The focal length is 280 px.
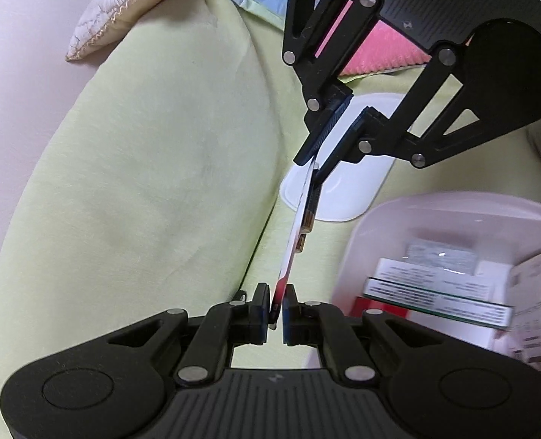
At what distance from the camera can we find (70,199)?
36.1cm

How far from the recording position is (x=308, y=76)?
0.12m

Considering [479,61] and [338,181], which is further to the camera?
[338,181]

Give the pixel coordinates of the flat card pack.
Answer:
(296, 239)

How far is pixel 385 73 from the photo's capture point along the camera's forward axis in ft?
1.72

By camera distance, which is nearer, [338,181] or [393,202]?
[393,202]

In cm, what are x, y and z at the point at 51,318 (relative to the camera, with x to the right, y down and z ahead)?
(-36.5, 16.4, 33.7)

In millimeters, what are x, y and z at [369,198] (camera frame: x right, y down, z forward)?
(154, -32, 418)

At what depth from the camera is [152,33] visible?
1.325ft

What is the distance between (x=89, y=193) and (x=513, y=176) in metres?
0.62

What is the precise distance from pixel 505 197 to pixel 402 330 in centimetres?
19.0

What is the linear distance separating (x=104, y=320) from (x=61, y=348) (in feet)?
0.35

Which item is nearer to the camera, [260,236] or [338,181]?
[338,181]

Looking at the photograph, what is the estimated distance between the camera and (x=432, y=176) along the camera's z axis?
1.165 feet

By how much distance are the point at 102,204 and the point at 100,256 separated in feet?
0.27

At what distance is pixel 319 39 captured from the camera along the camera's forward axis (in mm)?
111

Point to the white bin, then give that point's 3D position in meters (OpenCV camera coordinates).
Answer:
[357,243], at (0.088, 0.024, 0.274)

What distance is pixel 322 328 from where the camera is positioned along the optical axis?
87 millimetres

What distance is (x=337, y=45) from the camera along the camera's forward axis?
0.10 metres
